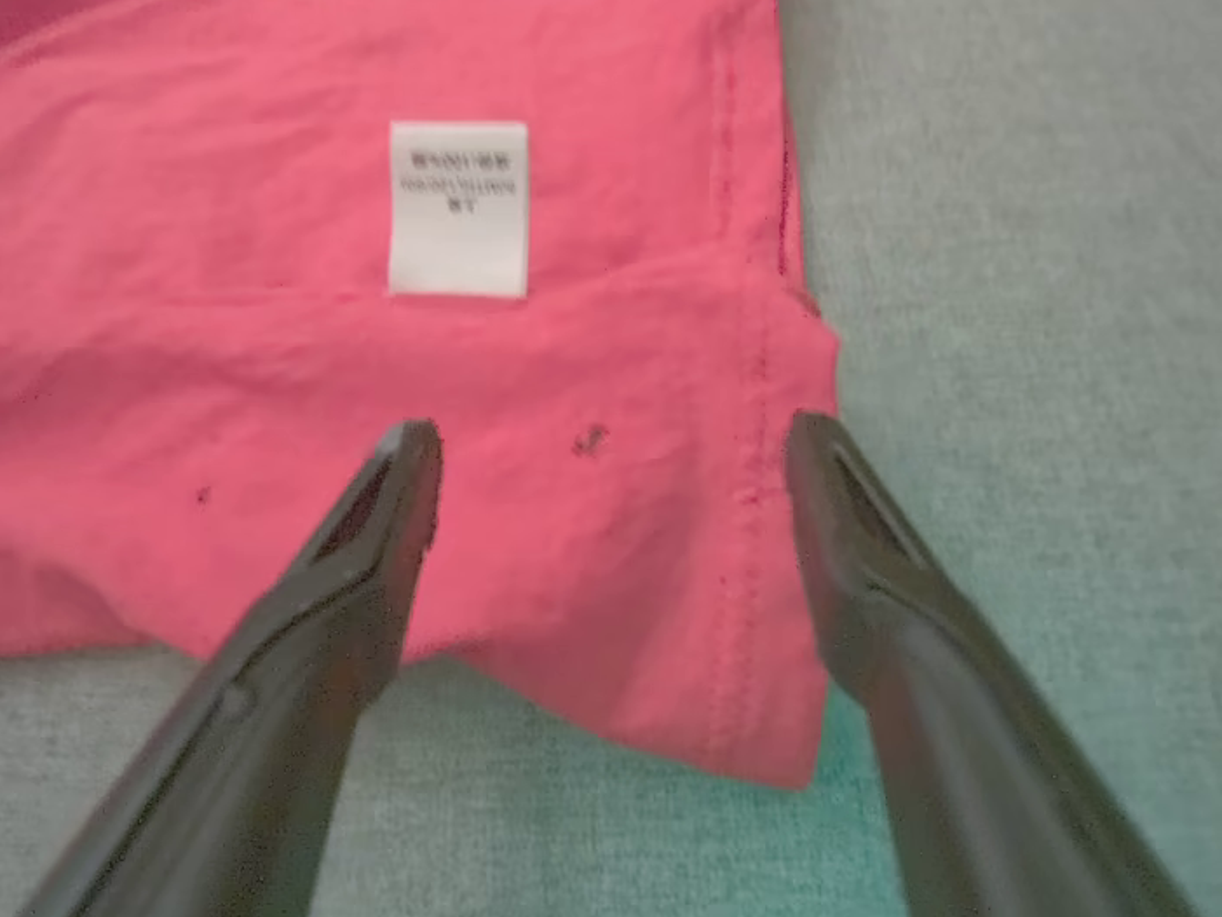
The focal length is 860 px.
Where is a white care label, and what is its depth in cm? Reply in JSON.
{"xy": [454, 159], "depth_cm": 16.4}
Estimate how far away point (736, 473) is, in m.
0.143
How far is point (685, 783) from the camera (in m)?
0.138
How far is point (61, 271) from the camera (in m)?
0.198
